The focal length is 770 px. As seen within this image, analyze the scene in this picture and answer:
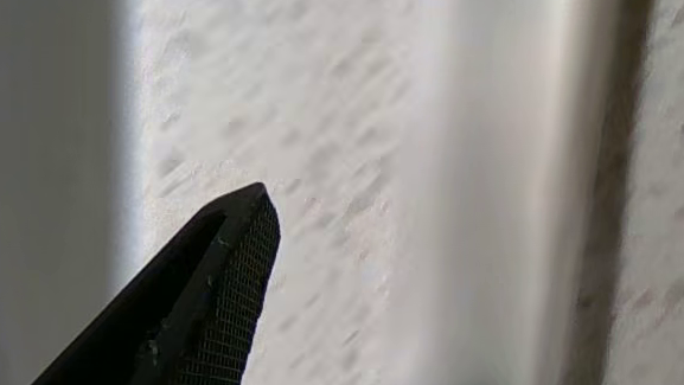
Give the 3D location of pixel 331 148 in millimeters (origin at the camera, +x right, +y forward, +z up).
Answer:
(-1, 153, 8)

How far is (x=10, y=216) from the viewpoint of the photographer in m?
0.324

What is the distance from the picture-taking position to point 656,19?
0.133 metres

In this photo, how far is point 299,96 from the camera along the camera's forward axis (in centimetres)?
15.4

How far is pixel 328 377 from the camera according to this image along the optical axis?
0.534ft

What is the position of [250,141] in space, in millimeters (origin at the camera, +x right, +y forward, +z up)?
(-17, 157, 10)

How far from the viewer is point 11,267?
12.90 inches

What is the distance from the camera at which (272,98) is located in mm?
155

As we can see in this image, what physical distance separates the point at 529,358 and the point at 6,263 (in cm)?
24.6

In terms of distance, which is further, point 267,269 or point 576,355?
point 576,355

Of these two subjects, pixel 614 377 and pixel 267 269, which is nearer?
pixel 267 269

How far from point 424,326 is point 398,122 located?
0.132 feet

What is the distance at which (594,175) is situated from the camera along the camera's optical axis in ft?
0.448

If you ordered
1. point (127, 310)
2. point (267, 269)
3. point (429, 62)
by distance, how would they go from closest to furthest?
point (127, 310) < point (267, 269) < point (429, 62)

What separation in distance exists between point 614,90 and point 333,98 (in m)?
0.053

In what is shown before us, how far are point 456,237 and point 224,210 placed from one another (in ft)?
0.172

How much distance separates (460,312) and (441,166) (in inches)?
1.13

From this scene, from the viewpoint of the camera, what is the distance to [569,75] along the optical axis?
5.12 inches

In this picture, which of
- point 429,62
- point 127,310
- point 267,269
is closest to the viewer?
point 127,310

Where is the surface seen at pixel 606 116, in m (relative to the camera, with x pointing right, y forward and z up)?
(0.049, 0.138, 0.014)

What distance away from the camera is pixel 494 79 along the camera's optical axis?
0.455 ft

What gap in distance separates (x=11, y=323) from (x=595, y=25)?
0.279 meters
